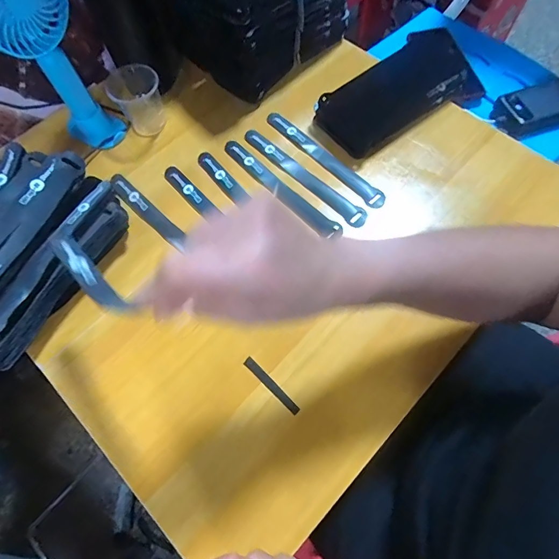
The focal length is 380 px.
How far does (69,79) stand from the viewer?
1.551ft

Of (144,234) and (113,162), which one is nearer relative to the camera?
(144,234)

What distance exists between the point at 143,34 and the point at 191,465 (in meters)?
0.54

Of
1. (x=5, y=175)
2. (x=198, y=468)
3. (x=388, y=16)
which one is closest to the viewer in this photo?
(x=198, y=468)

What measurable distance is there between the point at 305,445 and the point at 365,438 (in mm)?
60

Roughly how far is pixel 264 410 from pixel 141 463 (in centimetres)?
12.2

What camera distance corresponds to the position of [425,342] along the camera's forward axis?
14.12 inches

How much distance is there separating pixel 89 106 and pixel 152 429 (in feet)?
1.40

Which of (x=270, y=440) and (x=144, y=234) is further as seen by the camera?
(x=144, y=234)

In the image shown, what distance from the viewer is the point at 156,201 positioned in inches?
18.95

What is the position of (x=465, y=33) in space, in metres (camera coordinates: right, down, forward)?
(0.369, -0.490, 0.748)

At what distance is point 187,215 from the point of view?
1.526ft

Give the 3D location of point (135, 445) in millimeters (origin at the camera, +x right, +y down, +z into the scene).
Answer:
(-134, 155, 351)

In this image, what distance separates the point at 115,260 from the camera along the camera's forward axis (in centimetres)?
44.9

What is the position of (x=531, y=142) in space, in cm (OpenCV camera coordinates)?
(45.4, -24.7, 67.7)

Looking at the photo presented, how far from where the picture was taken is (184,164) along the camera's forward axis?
1.665ft

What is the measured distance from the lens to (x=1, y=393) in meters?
0.88

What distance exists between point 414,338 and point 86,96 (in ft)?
1.66

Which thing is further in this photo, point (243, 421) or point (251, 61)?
point (251, 61)

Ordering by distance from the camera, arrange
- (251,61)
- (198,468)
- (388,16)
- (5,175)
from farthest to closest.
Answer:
(388,16), (251,61), (5,175), (198,468)

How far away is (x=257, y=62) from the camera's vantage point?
50.0cm

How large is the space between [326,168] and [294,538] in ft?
1.34

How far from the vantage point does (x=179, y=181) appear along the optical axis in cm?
49.0
